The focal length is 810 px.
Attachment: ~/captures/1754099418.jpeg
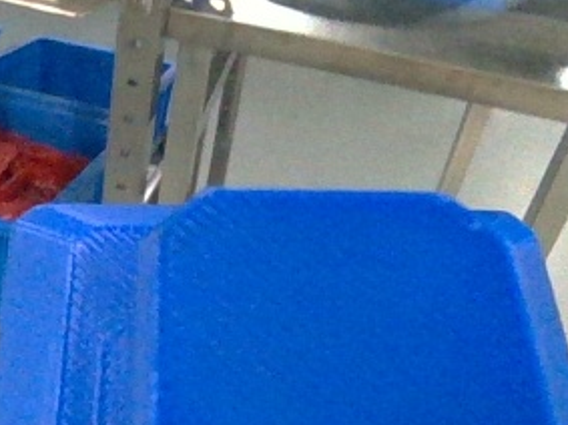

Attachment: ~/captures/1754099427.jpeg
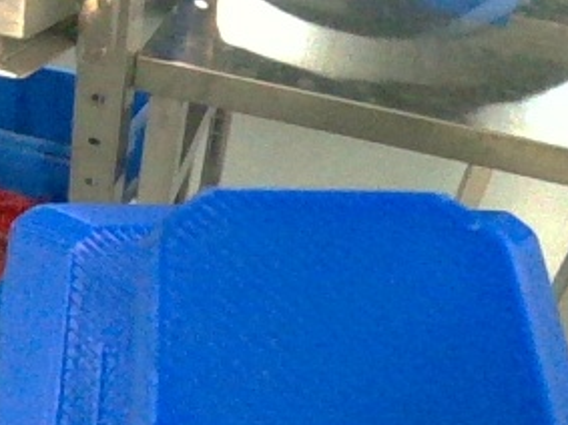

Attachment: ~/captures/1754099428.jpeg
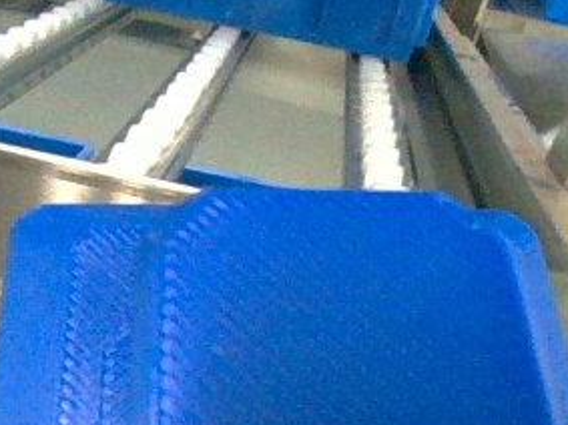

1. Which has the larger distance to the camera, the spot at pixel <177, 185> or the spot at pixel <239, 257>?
The spot at pixel <177, 185> is further.
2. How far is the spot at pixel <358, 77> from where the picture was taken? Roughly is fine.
About 803 mm.
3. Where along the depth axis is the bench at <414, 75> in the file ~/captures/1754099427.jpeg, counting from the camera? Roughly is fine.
It's 925 mm away.
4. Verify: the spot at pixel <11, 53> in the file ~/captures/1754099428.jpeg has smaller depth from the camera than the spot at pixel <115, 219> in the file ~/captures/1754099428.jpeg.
Nope
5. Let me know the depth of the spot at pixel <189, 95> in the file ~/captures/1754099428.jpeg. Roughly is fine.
Approximately 596 mm.
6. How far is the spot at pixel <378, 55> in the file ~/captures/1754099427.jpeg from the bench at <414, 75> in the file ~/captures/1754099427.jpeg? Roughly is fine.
Somewhere around 58 mm.
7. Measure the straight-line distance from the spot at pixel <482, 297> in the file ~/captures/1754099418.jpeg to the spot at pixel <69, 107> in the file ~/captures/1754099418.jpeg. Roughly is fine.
They're about 1426 mm apart.
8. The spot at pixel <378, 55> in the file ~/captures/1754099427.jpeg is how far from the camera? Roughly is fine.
About 962 mm.
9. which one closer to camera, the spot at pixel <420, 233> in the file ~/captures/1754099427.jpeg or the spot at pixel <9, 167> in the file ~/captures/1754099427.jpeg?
Looks like the spot at pixel <420, 233> in the file ~/captures/1754099427.jpeg.
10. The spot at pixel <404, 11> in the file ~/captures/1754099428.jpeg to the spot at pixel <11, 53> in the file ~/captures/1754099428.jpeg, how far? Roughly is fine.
They're about 372 mm apart.
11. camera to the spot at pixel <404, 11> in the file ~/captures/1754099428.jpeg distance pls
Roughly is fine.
793 mm or so.
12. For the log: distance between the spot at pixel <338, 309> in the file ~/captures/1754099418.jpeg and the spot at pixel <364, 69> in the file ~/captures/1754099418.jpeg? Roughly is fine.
Just about 937 mm.
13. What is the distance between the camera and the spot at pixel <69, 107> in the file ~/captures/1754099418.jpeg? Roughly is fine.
Maybe 1421 mm.
